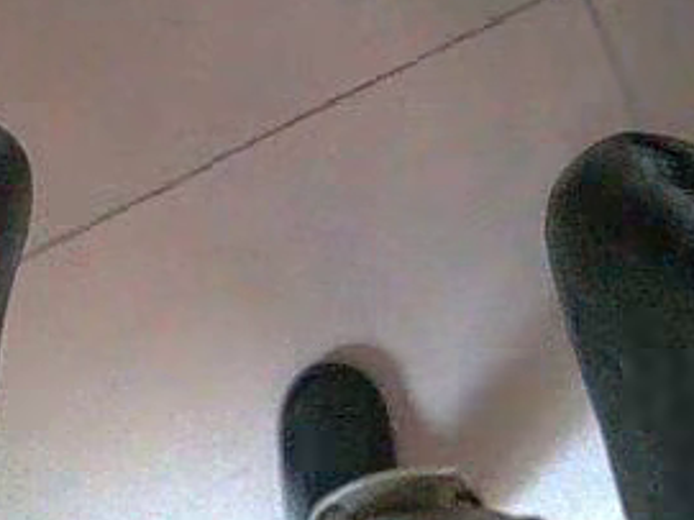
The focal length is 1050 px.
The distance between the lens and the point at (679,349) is 8 centimeters.
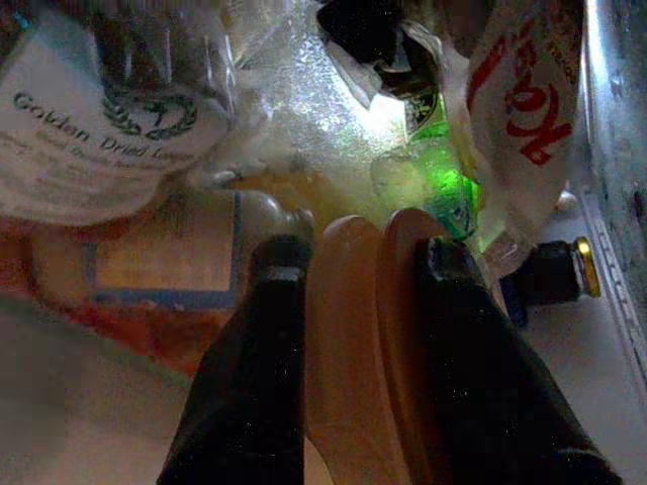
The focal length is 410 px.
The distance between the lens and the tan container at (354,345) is 8 centimeters.
